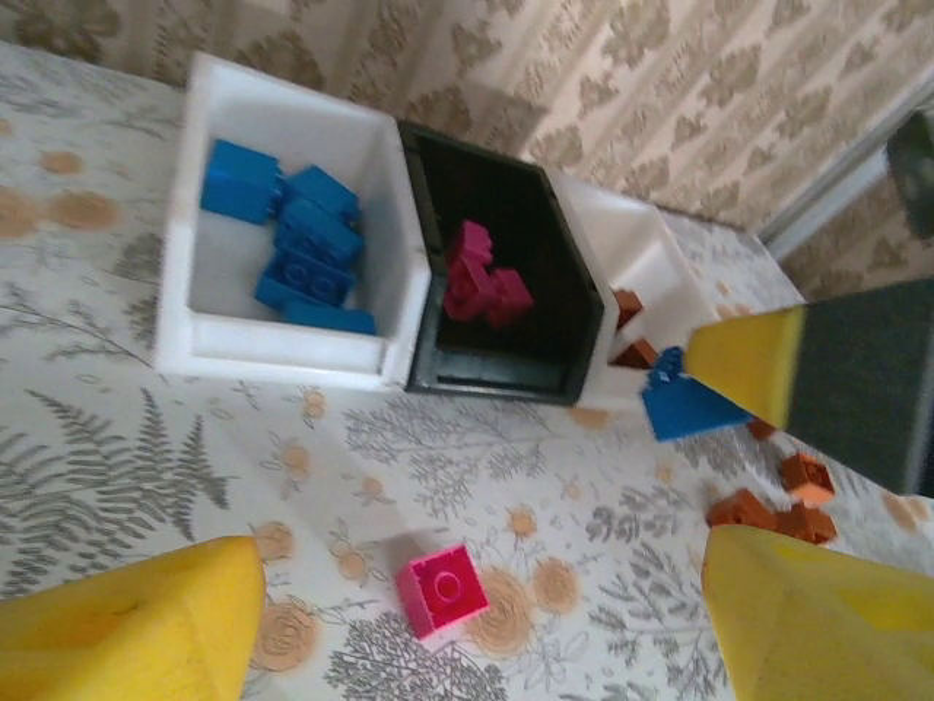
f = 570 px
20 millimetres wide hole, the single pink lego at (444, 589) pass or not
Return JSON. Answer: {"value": false}
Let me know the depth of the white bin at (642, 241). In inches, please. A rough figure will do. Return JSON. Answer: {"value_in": 19}
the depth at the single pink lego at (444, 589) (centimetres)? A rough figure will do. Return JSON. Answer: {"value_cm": 26}
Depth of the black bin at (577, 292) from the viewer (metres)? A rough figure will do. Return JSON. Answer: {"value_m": 0.37}
